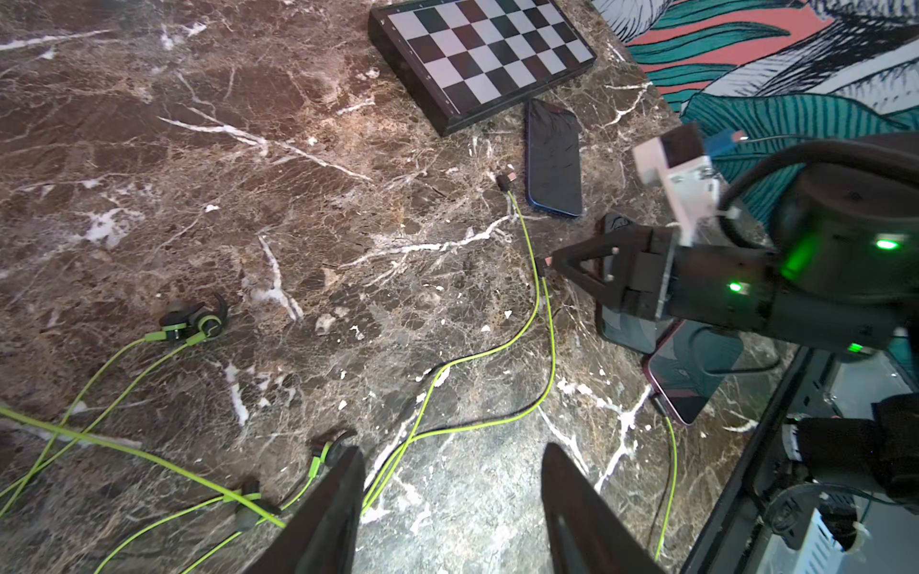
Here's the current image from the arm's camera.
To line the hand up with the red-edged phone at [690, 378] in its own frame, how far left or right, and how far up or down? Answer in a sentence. To line the gripper up with the red-edged phone at [690, 378] in its own frame, it should move 25.7 cm right and 15.8 cm down.
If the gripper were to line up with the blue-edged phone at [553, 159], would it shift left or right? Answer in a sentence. That's right.
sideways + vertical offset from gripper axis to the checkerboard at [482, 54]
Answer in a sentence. To center the checkerboard at [482, 54] on the tool axis, the gripper moves 3.6 cm right and 13.6 cm up.
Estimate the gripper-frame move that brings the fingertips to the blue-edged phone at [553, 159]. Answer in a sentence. It's 12.1 cm right, 3.3 cm up and 34.0 cm forward.
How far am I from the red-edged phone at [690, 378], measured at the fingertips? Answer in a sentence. I estimate 36.1 cm.
